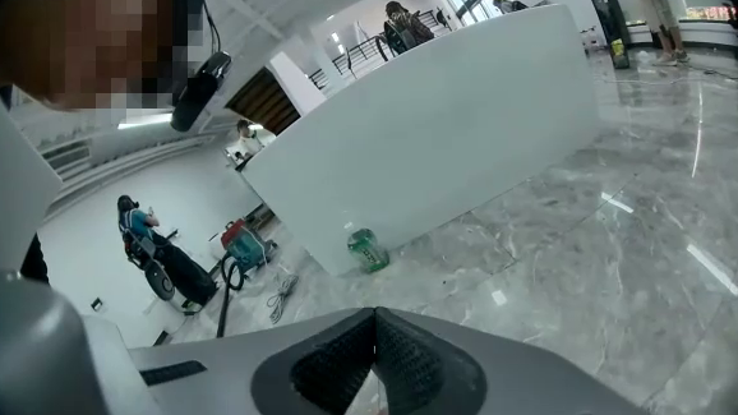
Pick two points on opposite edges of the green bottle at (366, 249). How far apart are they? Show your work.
Real size ≈ 19.7 cm
Endpoints: (348, 223), (380, 268)
Size in the image = √((380 - 348)² + (268 - 223)²) = 55 px
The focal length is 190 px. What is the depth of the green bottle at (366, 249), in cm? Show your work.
Depth = focal length × real size / size in the image = 190 × 19.7 / 55 = 68.1 cm
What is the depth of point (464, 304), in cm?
41.3
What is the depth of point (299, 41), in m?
2.824
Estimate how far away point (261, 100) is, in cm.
369.1
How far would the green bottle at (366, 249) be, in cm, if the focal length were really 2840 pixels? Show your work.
Depth = focal length × real size / size in the image = 2840 × 19.7 / 55 = 1017.2 cm
